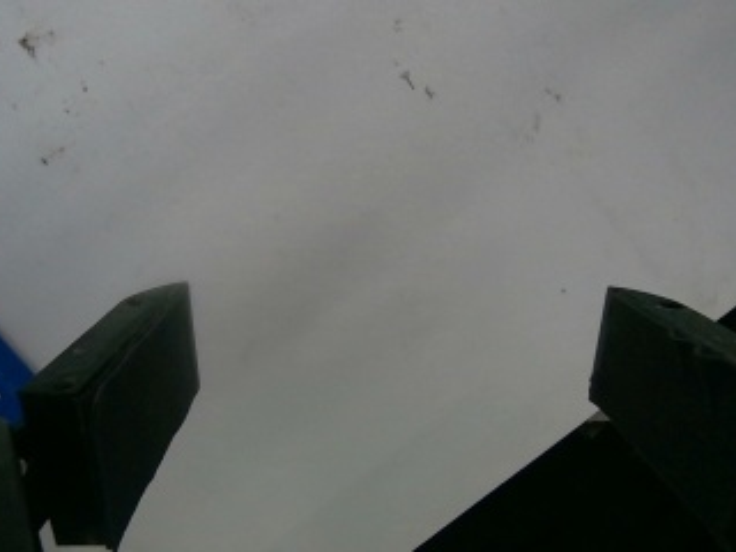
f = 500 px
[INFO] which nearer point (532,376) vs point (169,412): Point (169,412).
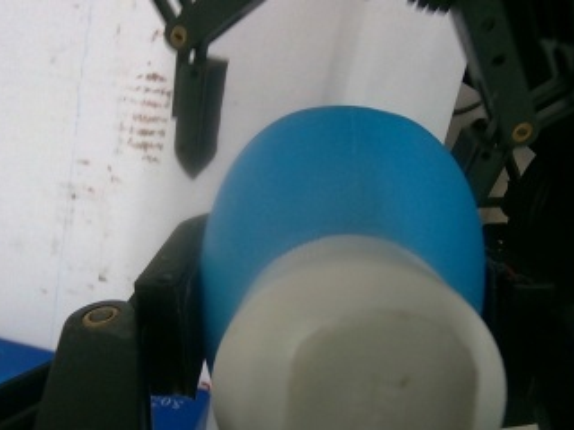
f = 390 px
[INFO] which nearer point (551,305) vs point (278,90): Point (551,305).
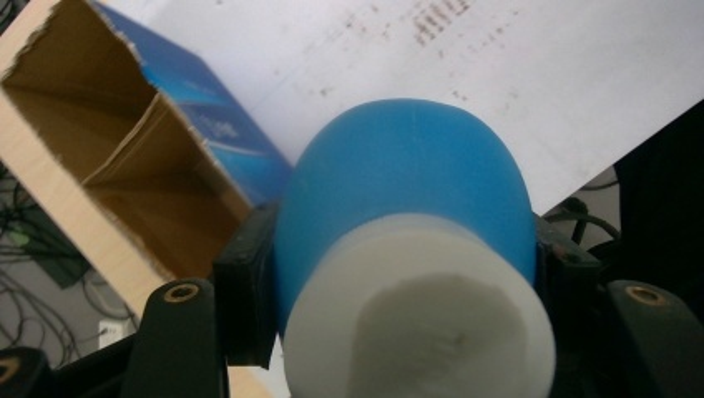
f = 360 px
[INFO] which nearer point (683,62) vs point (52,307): Point (683,62).
